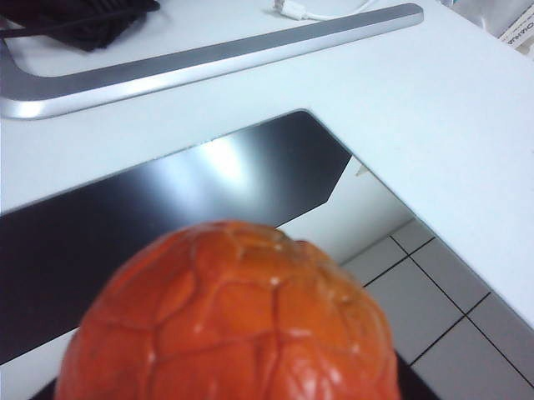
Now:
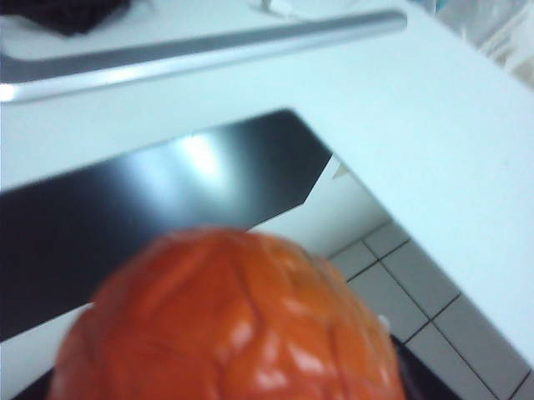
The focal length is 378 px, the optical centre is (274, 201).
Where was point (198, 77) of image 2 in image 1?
[216, 84]
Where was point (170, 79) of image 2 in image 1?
[188, 87]
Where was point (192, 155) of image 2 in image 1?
[213, 159]
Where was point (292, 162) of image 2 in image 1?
[313, 161]
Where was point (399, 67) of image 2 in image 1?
[417, 61]
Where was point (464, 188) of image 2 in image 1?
[493, 179]
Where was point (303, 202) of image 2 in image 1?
[327, 201]
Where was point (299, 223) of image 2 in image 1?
[323, 222]
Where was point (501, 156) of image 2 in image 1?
[531, 144]
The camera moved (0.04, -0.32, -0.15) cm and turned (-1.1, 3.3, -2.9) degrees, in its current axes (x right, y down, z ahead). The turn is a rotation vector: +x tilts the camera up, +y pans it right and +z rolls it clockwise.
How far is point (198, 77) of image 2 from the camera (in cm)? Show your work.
In image 1: (216, 84)
Lens distortion: small
With the camera's turn undone = (216, 84) rotated by (1.1, -3.3, 2.9) degrees = (199, 71)
Disparity in y = 71 - 77 = -6 px, too small to triangulate
Estimated depth ≈ 21.9 cm
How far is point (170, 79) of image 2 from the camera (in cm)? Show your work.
In image 1: (188, 87)
Lens distortion: small
With the camera's turn undone = (188, 87) rotated by (1.1, -3.3, 2.9) degrees = (170, 72)
Disparity in y = 72 - 79 = -7 px, too small to triangulate
Estimated depth ≈ 21.2 cm
